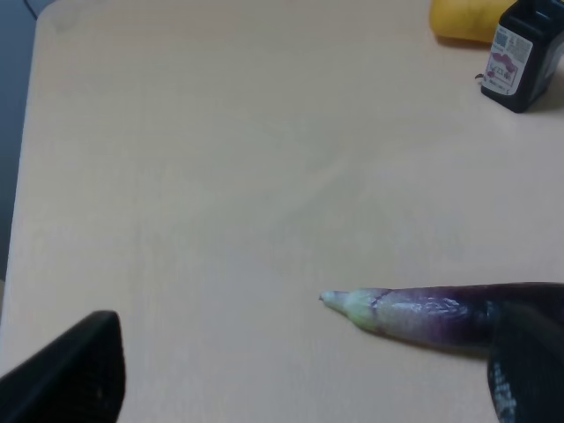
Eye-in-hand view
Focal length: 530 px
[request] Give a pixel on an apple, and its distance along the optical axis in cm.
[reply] no apple in this image
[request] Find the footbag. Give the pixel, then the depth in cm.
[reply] not in view
